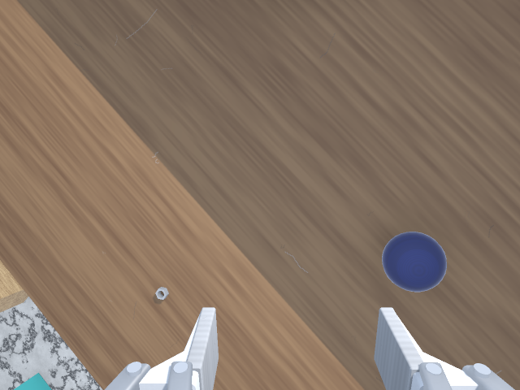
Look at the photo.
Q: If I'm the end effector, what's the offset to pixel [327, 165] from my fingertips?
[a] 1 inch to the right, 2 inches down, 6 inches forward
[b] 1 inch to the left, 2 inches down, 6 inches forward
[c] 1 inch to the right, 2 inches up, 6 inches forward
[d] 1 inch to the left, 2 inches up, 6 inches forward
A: c
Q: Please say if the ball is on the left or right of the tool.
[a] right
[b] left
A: a
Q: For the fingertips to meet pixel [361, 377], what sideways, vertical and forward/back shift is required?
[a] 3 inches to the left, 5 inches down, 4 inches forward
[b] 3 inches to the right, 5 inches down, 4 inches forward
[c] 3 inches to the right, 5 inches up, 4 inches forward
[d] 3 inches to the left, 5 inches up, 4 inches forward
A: b
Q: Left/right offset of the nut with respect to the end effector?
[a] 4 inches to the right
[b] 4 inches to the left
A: b
